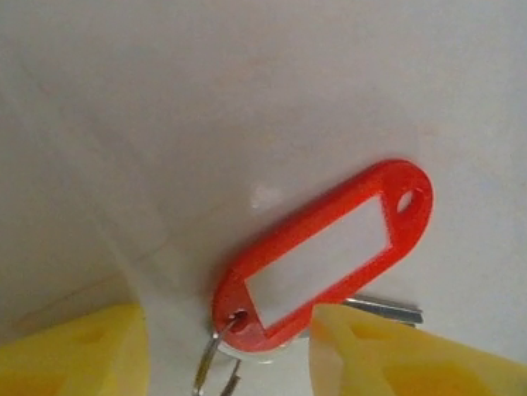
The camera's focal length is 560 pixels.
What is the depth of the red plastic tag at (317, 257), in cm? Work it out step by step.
Real size: about 4.8 cm
Opposite edges: (216, 330), (427, 178)
Size in pixels = sqrt((427 - 216)^2 + (330 - 178)^2) = 260 px
Distance from the camera = focal length * real size / size in pixels = 560 * 4.8 / 260 = 10.3 cm
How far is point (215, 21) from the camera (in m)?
0.08
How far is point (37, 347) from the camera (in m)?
0.07
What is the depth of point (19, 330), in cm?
8.3
